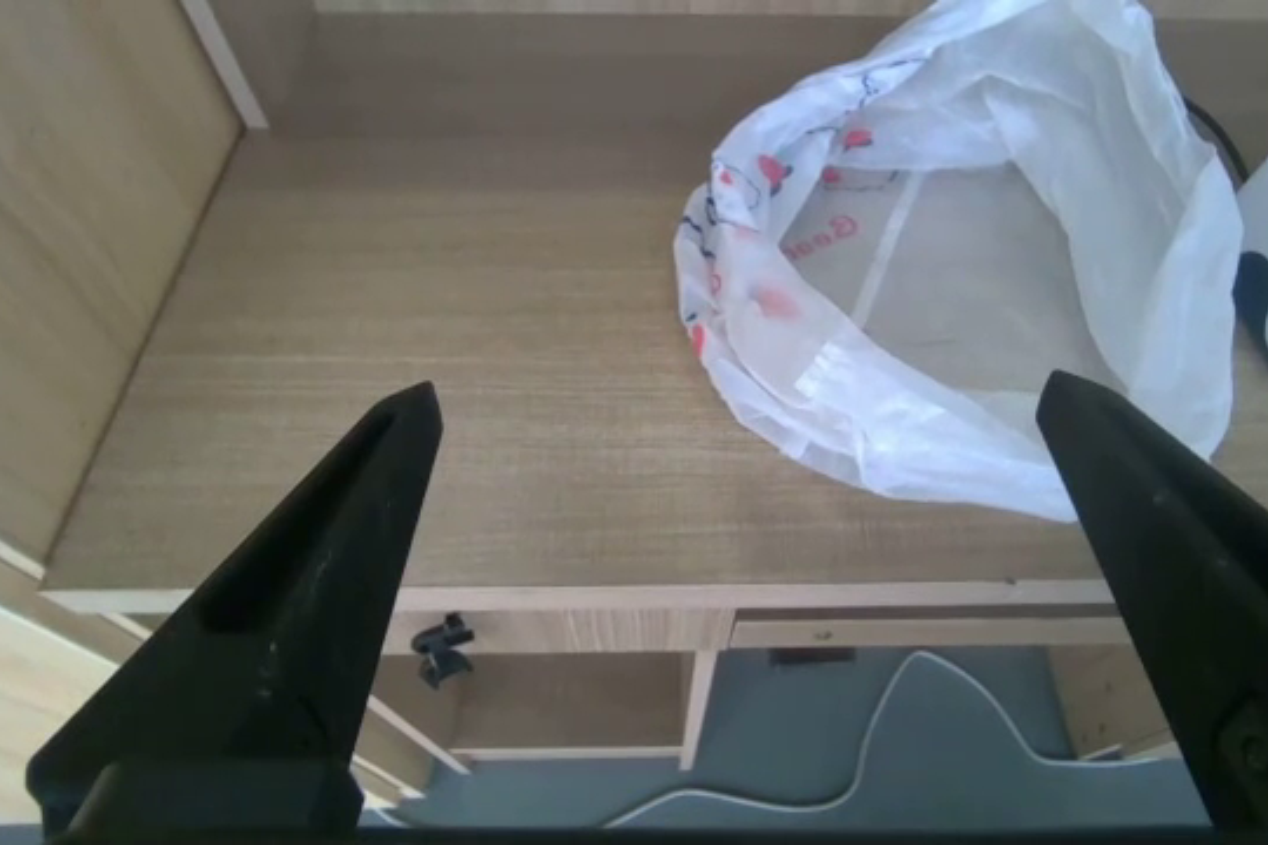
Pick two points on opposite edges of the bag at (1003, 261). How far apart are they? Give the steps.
Real span ≈ 25.3 cm
Opposite edges: (727, 398), (1216, 157)
Span in pixels = √((1216 − 727)² + (398 − 157)²) = 545 px
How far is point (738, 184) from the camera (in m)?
0.403
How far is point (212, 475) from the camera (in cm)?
36.0
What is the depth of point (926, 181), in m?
0.479
